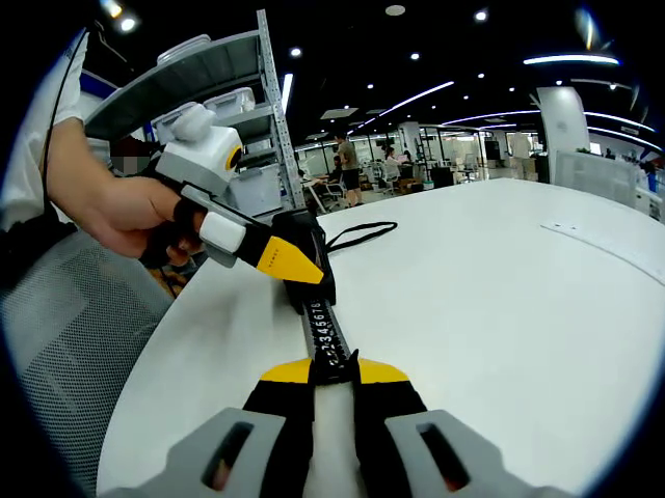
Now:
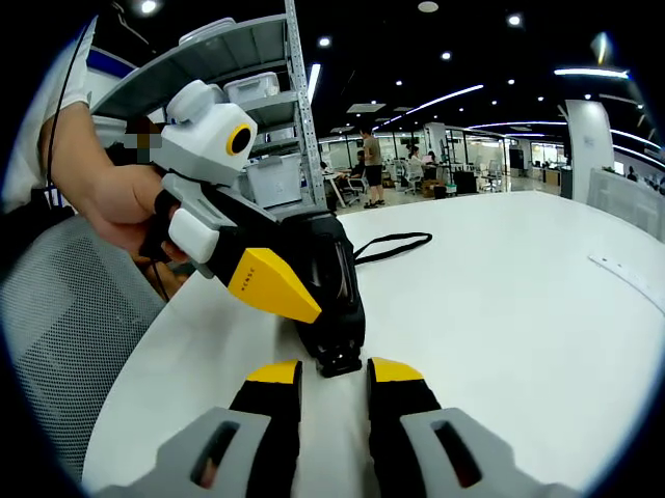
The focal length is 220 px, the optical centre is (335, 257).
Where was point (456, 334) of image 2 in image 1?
[409, 285]
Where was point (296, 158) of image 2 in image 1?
[275, 168]
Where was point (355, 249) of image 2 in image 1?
[329, 238]
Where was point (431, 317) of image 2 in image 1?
[390, 277]
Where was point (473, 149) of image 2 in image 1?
[448, 145]
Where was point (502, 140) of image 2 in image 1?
[477, 133]
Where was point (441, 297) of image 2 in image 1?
[399, 264]
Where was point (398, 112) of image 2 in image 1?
[371, 115]
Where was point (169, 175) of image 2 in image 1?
[187, 186]
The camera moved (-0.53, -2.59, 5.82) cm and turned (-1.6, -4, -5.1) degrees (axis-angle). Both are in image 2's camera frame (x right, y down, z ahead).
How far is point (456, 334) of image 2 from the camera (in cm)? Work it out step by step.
Match in image 1: (409, 285)
Lens distortion: too large to triangulate
Estimated depth ≈ 12.8 cm
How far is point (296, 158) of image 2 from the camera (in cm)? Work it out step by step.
Match in image 1: (275, 168)
Lens distortion: too large to triangulate
Estimated depth ≈ 103.4 cm
